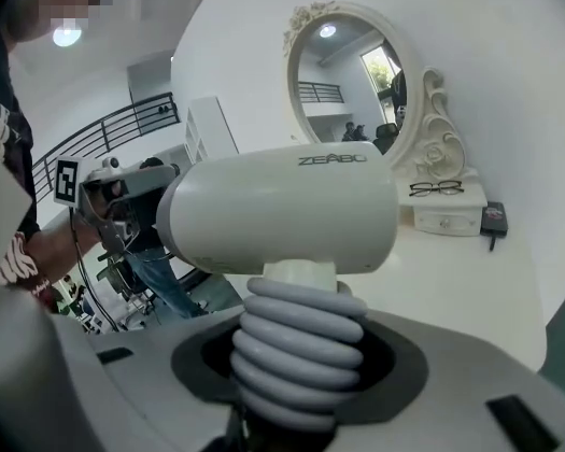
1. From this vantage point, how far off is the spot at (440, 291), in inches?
Approx. 8.3 in.
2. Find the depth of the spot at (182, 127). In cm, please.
Approx. 261.6 cm.
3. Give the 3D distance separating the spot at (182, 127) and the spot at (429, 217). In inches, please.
Approx. 147.7 in.
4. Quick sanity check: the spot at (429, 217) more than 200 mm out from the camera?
Yes.
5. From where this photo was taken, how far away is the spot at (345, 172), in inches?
Approx. 2.9 in.
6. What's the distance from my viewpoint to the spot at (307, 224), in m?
Approx. 0.079 m.
